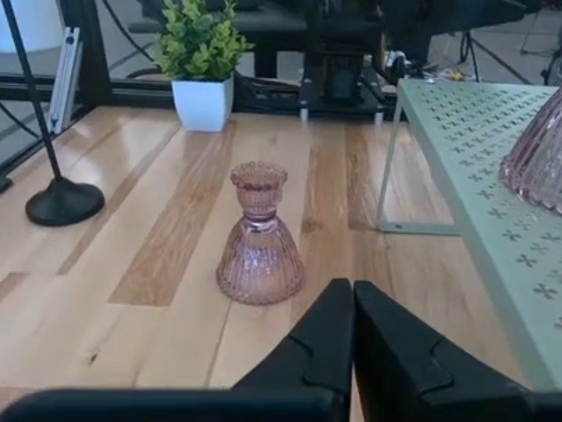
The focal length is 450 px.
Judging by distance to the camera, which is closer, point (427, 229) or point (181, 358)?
point (181, 358)

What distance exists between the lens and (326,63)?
2.076 feet

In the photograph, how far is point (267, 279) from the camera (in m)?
0.329

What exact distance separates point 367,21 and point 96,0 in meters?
0.366

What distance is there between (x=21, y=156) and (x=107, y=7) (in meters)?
0.271

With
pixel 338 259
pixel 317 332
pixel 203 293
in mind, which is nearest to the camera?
pixel 317 332

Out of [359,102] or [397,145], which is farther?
[359,102]

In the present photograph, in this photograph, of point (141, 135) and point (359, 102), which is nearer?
point (141, 135)

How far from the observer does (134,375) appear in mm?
278

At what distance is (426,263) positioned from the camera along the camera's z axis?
372 mm

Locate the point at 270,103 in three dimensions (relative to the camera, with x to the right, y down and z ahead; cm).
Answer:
(-1.4, -15.3, 65.5)

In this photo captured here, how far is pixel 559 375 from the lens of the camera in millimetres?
114

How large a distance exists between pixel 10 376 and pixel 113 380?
6.1 cm

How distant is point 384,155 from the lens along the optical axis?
0.551 meters

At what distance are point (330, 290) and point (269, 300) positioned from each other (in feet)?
0.779

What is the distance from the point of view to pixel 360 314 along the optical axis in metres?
0.086

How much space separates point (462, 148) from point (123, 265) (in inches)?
10.56

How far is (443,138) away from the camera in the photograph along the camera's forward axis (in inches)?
9.88

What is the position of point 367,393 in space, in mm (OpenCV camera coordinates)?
(17, 35, 84)

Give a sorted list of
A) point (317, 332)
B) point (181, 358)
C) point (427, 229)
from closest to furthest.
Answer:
point (317, 332)
point (181, 358)
point (427, 229)

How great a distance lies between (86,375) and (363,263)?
0.215m

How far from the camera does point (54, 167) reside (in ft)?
1.372

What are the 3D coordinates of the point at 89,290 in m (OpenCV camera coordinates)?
(-0.140, 0.059, 0.342)
